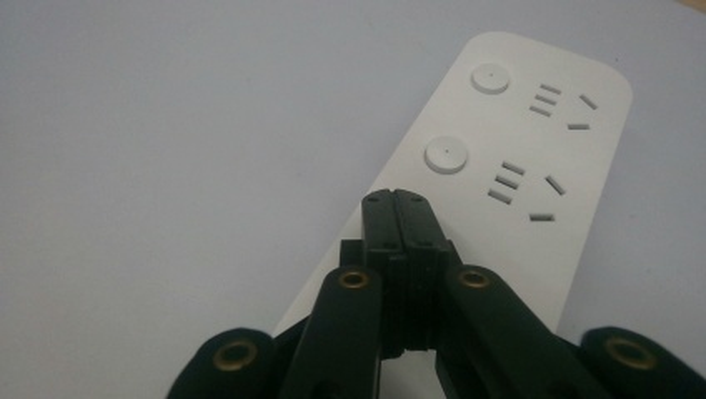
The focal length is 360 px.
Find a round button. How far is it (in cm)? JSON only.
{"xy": [445, 153], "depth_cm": 12.4}
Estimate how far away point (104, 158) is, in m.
0.168
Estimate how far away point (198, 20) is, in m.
0.214
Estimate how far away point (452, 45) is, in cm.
19.8
